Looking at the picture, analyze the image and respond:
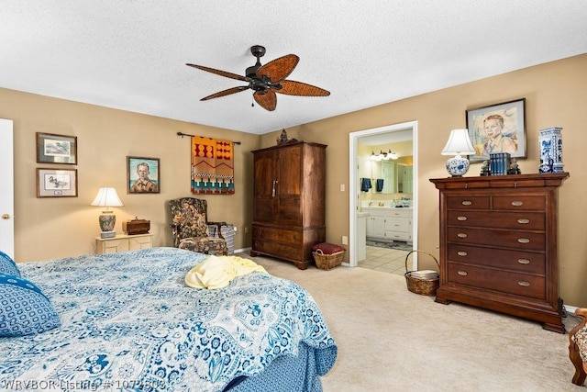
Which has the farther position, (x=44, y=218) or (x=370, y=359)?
(x=44, y=218)

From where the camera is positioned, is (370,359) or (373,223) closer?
(370,359)

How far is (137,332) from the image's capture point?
3.49 ft

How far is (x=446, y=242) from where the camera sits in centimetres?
305

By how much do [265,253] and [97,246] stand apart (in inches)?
99.7

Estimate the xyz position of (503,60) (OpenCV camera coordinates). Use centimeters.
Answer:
(208, -134, 284)

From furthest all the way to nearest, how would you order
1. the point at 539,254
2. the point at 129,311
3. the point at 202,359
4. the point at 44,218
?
the point at 44,218 > the point at 539,254 > the point at 129,311 > the point at 202,359

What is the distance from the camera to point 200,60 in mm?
2812

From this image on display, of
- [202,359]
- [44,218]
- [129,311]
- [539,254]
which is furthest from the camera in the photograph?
[44,218]

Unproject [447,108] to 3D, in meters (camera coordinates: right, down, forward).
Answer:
(1.90, -1.08, 3.56)

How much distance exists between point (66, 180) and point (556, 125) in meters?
5.77

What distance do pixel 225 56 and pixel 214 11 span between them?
2.18 feet

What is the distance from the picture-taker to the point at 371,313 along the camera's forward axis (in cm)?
280

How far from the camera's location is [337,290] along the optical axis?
3484mm

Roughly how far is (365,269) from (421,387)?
2.78 meters

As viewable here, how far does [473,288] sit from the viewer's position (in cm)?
285

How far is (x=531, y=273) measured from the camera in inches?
99.7

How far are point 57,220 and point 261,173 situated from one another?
9.95 feet

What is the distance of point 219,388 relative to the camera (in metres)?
1.09

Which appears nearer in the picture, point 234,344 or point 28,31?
point 234,344

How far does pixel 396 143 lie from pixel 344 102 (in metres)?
4.03

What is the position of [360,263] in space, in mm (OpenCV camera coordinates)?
(1149, 1142, 4898)

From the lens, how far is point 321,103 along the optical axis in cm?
413
